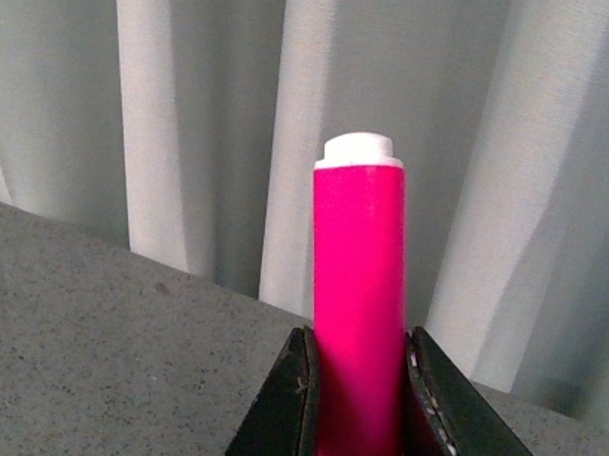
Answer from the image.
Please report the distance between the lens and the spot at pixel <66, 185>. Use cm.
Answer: 49.7
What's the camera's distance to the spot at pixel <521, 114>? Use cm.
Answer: 30.6
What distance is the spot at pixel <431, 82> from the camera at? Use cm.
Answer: 35.8
